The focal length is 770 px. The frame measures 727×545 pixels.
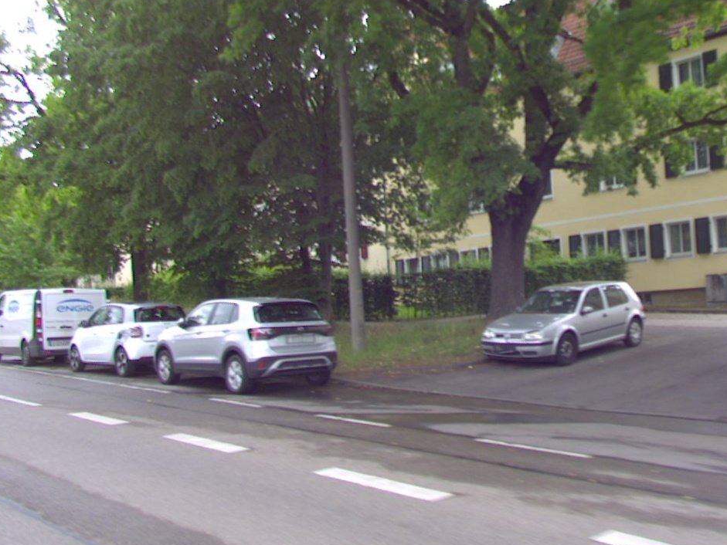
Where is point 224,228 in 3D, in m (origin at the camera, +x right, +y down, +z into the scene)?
(-3.07, -0.97, 18.45)

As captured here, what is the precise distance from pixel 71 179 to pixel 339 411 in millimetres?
15309

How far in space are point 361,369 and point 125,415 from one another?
471 cm

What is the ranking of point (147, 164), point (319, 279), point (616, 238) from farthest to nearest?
point (616, 238)
point (319, 279)
point (147, 164)

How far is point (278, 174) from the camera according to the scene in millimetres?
19054

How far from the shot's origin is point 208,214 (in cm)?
2004

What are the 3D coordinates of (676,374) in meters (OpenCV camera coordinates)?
(5.36, 1.69, 12.54)

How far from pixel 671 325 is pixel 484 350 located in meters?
9.90

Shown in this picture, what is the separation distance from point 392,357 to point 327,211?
16.4 ft

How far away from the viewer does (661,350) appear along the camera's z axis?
15.5 m

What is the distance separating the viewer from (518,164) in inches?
592

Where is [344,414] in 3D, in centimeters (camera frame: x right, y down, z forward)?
(-23, 193, 1097)

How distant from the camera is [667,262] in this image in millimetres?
27135

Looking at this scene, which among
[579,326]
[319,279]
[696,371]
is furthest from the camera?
[319,279]

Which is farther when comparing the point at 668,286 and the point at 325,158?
the point at 668,286

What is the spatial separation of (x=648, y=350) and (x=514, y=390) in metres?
5.04

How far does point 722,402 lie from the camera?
9683 mm

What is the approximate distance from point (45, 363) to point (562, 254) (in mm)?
19061

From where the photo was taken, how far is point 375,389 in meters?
13.7

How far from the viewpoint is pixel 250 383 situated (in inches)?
499

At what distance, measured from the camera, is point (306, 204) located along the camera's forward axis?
20.5 m

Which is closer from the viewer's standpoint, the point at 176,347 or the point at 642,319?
the point at 176,347

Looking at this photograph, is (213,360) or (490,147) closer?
(213,360)
